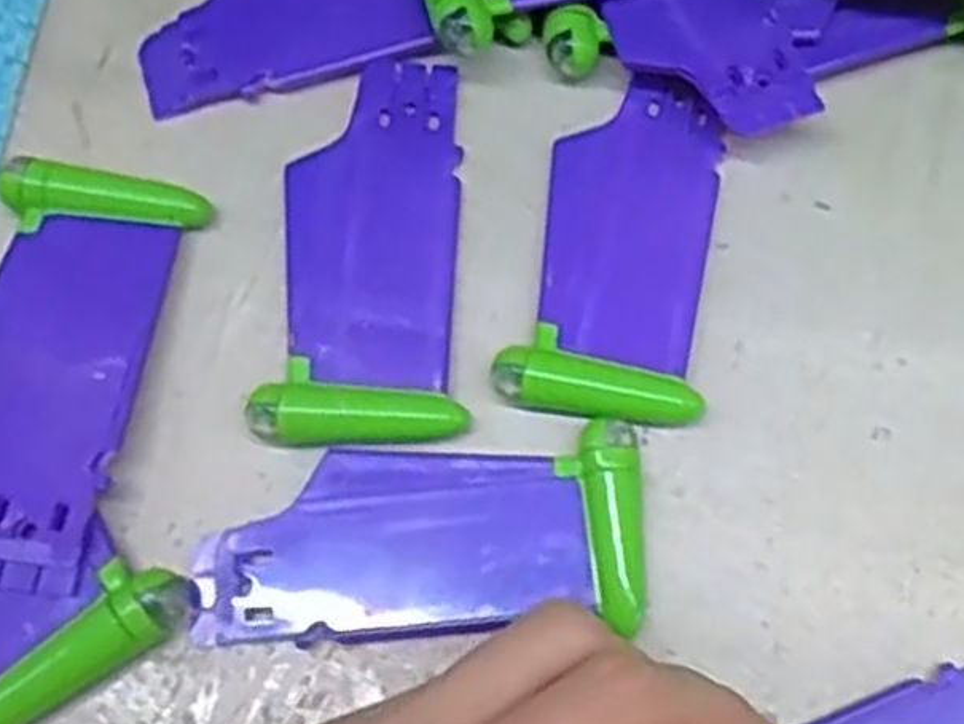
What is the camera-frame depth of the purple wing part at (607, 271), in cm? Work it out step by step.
Edges: (634, 75), (609, 419)
Actual size across the view ~ 7.7 cm
Size in the image = sqrt((634 - 609)**2 + (419 - 75)**2) = 345 px
Focal length ~ 1190 px
Depth = focal length * actual size / size in the image = 1190 * 7.7 / 345 = 26.6 cm
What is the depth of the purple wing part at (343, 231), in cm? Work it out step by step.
Edges: (377, 61), (389, 443)
Actual size across the view ~ 8.4 cm
Size in the image = sqrt((389 - 377)**2 + (443 - 61)**2) = 382 px
Depth = focal length * actual size / size in the image = 1190 * 8.4 / 382 = 26.2 cm
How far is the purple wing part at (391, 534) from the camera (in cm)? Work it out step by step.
Edges: (195, 559), (645, 548)
Actual size across the view ~ 9.2 cm
Size in the image = sqrt((645 - 195)**2 + (559 - 548)**2) = 450 px
Depth = focal length * actual size / size in the image = 1190 * 9.2 / 450 = 24.3 cm
